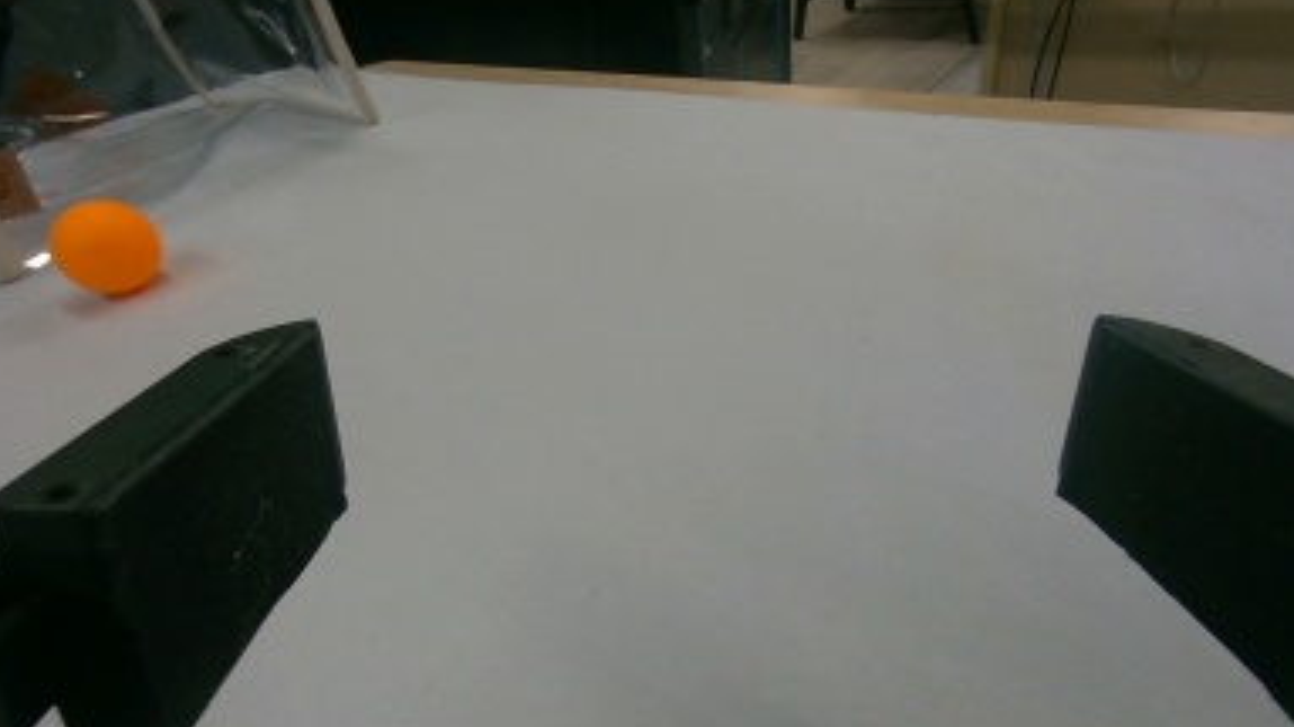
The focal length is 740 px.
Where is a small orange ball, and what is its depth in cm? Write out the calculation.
Position in the image: (106, 248)
Endpoints: (106, 201), (106, 295)
Span in the image = 295 - 201 = 94 px
True span ~ 4.1 cm
Depth = focal length * true span / span in the image = 740 * 4.1 / 94 = 32.3 cm
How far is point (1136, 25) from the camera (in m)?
1.175
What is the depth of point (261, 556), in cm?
7.2
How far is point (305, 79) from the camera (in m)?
0.510
